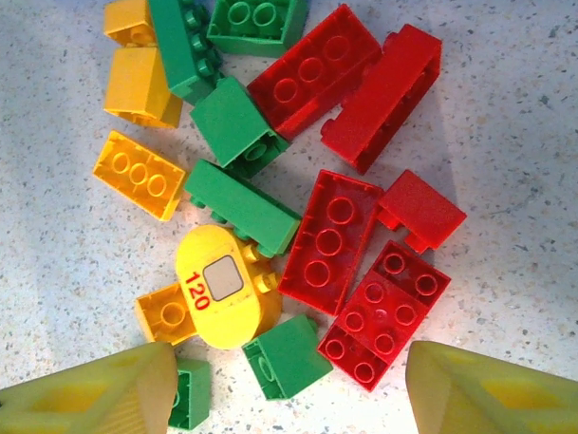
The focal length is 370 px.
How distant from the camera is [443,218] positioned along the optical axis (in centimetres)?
15.2

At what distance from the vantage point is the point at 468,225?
0.177 m

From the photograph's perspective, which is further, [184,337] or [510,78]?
[184,337]

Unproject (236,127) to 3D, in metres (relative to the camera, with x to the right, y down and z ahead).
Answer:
(-0.026, -0.045, 0.188)

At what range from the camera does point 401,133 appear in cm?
19.1

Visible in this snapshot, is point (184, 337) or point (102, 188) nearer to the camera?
point (184, 337)

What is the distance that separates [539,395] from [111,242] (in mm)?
247

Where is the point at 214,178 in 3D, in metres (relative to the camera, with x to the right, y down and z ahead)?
(-0.038, -0.020, 0.190)

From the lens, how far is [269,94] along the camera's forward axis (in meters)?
0.194

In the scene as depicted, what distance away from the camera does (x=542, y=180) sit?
0.168m

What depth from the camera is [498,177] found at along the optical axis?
0.174 meters

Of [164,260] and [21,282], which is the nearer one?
[164,260]

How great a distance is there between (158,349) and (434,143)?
15.9 centimetres

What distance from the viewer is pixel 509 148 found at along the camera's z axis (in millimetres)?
174

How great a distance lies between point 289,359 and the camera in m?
0.175

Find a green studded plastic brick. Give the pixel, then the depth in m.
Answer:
[257,18], 0.203 m

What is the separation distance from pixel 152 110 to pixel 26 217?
15.2cm

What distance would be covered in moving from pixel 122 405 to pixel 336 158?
0.162 meters
